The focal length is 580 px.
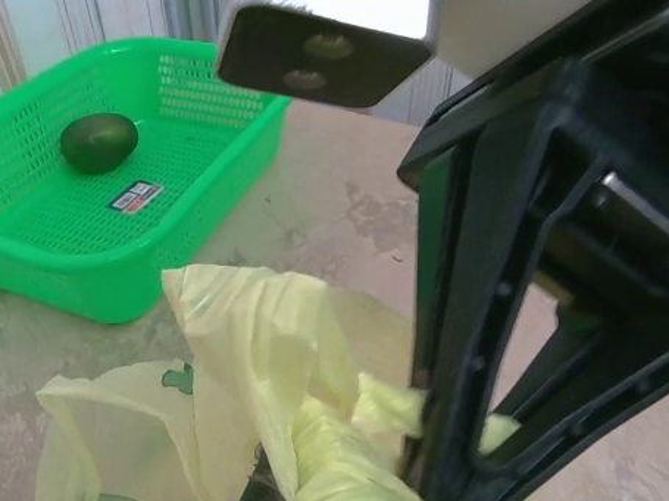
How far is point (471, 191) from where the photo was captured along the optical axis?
0.392 ft

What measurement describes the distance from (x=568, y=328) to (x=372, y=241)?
39.4 cm

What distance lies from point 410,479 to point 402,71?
84 mm

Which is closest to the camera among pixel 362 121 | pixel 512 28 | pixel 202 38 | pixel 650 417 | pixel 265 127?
pixel 512 28

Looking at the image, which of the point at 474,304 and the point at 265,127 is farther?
the point at 265,127

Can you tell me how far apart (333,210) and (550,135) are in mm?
465

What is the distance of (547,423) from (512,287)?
3.1 cm

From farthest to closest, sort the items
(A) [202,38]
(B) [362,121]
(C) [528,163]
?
(A) [202,38] > (B) [362,121] > (C) [528,163]

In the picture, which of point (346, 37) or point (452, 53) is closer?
point (346, 37)

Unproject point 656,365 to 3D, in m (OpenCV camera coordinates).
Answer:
(0.062, 0.022, 0.115)

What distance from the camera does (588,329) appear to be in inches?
5.11

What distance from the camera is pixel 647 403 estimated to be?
0.384 feet

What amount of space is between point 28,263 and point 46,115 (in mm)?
278

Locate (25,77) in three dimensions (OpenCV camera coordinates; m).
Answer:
(-0.341, -0.192, 0.609)

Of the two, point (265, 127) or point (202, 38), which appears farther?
point (202, 38)

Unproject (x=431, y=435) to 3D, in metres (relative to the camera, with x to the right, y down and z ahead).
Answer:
(0.019, 0.036, 0.112)

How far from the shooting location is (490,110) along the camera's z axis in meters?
0.127

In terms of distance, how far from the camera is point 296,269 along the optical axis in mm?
498

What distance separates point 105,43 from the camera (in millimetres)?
642

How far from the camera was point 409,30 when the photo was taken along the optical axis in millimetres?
112

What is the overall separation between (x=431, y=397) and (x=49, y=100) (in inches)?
23.13

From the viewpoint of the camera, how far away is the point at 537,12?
0.406ft

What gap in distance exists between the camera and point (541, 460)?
117mm
